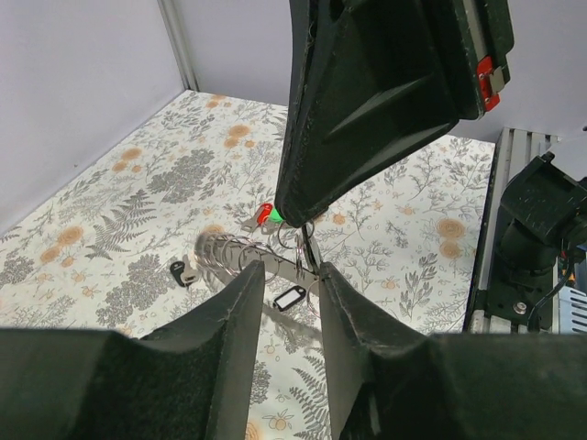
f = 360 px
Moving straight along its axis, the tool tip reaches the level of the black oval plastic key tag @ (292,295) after 14.5 centimeters.
